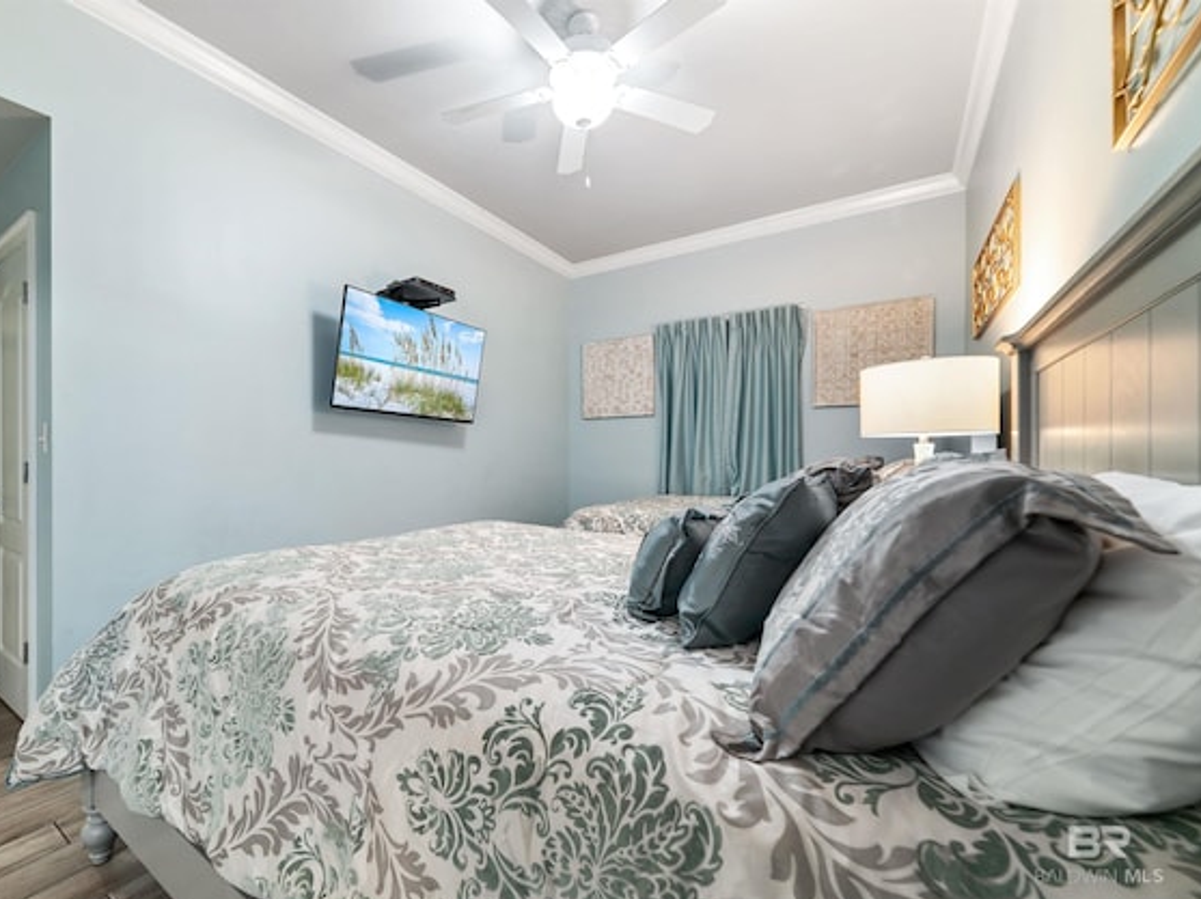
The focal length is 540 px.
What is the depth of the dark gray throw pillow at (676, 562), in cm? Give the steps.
Opposite edges: (693, 507), (638, 618)
Real span: about 26.2 cm
Span in the image = sqrt((693 - 638)^2 + (618 - 507)^2) = 124 px
Depth = focal length * real span / span in the image = 540 * 26.2 / 124 = 114.1 cm
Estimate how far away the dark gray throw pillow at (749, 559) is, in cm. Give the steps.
Opposite edges: (807, 472), (693, 648)
Real span: about 37.2 cm
Span in the image = sqrt((807 - 693)^2 + (648 - 472)^2) = 210 px
Depth = focal length * real span / span in the image = 540 * 37.2 / 210 = 95.7 cm
